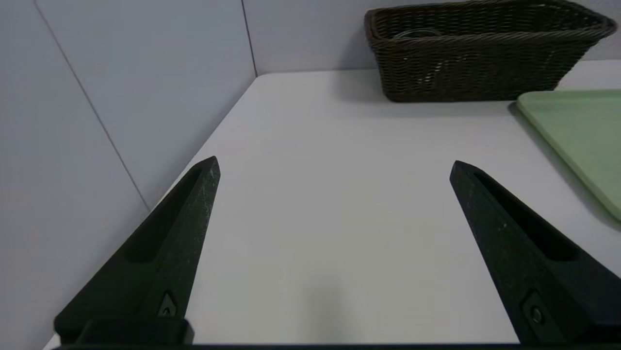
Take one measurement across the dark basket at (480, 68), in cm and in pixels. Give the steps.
Actual span ≈ 26.1 cm
Edge pixels: (373, 53), (590, 47)
Span in the image = √((590 - 373)² + (53 - 47)²) = 217 px
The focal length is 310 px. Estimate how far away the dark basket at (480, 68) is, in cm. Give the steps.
Distance from the camera = focal length × actual span / span in the image = 310 × 26.1 / 217 = 37.3 cm
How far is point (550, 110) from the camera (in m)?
0.408
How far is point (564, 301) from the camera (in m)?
0.068
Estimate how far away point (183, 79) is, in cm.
39.4
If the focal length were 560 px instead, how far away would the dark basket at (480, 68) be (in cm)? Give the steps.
Distance from the camera = focal length × actual span / span in the image = 560 × 26.1 / 217 = 67.4 cm
